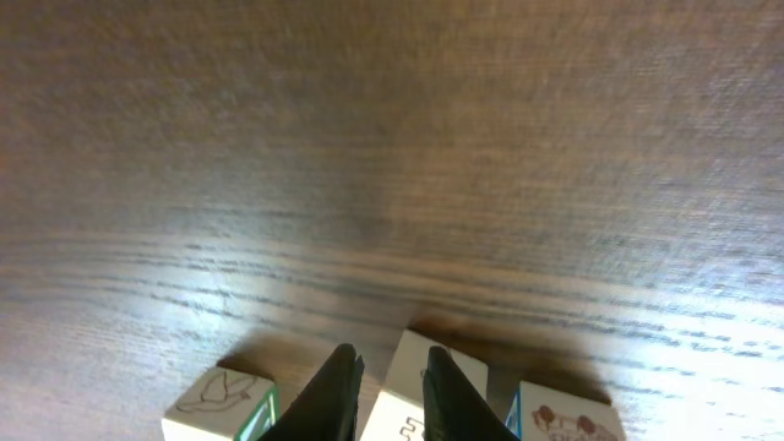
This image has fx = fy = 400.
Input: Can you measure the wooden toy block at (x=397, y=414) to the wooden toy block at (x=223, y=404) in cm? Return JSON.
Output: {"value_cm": 7}
